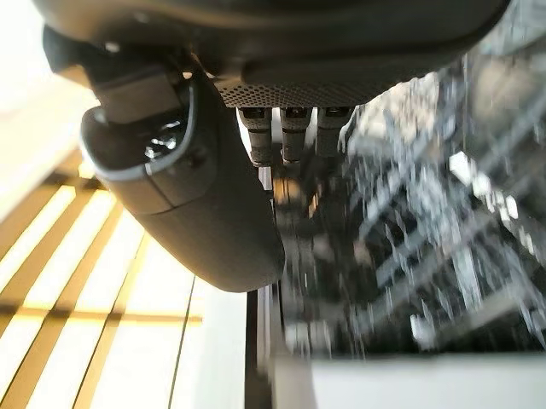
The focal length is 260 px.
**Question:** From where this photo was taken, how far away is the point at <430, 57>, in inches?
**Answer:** 2.0 inches

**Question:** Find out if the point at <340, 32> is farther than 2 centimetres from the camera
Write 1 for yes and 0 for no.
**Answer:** 1

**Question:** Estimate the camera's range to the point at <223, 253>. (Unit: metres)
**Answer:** 0.066 metres

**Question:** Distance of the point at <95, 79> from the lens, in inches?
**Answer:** 1.7 inches

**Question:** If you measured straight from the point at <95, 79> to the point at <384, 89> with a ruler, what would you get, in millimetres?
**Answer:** 66 millimetres

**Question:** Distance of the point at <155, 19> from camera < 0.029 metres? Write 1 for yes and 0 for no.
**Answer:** 0

